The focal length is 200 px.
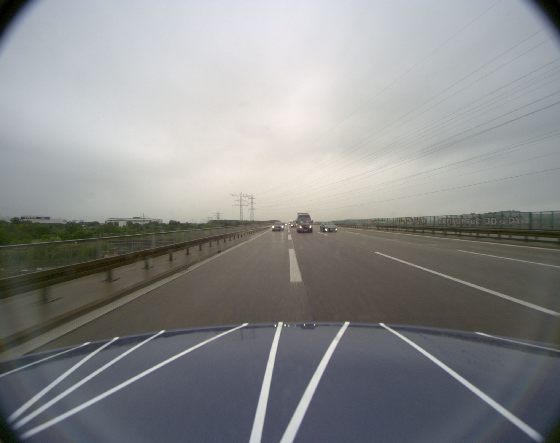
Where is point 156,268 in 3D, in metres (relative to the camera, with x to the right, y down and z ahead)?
(-4.35, 1.58, 6.87)

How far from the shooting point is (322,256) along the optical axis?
906cm

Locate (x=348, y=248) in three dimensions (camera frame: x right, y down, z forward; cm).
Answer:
(382, 140, 1118)

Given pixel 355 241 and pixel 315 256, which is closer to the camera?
pixel 315 256

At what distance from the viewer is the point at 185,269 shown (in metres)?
7.08

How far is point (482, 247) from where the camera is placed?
10318mm

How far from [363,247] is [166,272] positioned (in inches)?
381

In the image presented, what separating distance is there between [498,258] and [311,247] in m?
7.88

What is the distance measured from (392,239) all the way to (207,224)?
75573 mm

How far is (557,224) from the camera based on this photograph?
2400cm

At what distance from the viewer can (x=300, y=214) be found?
33.0 meters

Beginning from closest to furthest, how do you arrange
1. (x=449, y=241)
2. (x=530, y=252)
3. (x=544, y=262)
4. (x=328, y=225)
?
1. (x=544, y=262)
2. (x=530, y=252)
3. (x=449, y=241)
4. (x=328, y=225)

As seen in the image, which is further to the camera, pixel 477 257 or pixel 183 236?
pixel 183 236

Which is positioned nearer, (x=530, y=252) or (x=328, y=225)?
(x=530, y=252)

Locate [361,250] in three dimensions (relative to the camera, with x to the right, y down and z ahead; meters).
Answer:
(4.32, 1.40, 10.51)

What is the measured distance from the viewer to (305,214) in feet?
108

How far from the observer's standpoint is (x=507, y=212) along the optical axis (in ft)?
96.7

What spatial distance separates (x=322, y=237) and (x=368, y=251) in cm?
876

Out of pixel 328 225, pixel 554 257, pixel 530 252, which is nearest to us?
pixel 554 257

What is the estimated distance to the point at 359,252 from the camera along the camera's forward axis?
9747 mm

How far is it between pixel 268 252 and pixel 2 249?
119542 mm

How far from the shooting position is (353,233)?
72.6 feet

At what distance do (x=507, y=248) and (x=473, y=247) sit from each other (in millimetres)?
1222
